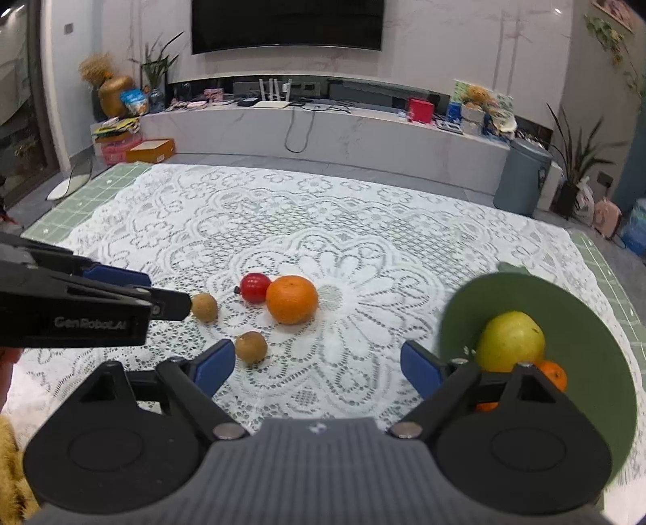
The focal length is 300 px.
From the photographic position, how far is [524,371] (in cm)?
7.9

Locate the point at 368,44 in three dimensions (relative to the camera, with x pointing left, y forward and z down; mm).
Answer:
(-276, 1322, -1266)

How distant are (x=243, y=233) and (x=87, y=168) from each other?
55.61 inches

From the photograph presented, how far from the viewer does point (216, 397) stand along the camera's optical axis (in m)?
0.22

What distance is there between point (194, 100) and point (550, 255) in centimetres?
221.8

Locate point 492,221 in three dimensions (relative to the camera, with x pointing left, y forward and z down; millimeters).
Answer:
(-306, 465, -89)

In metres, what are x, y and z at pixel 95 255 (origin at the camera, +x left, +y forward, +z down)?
(0.318, 0.345, -0.023)

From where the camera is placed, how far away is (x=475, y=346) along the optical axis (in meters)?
0.25

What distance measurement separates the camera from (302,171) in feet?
5.23

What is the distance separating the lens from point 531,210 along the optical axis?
1315 millimetres

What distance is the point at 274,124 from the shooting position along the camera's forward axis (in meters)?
1.59

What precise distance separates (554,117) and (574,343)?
1.97 metres

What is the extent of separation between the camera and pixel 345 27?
4.187 ft

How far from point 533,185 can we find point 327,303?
4.902ft

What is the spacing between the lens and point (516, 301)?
0.23 m

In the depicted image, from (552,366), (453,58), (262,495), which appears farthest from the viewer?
(453,58)

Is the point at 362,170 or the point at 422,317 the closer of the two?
the point at 422,317

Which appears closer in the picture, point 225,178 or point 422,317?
point 422,317

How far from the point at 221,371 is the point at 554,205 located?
7.003ft

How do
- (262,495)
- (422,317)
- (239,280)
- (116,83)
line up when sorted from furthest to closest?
(116,83) > (239,280) > (422,317) > (262,495)

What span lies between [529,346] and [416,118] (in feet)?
5.42

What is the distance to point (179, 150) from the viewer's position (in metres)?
1.82

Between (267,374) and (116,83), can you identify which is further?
(116,83)
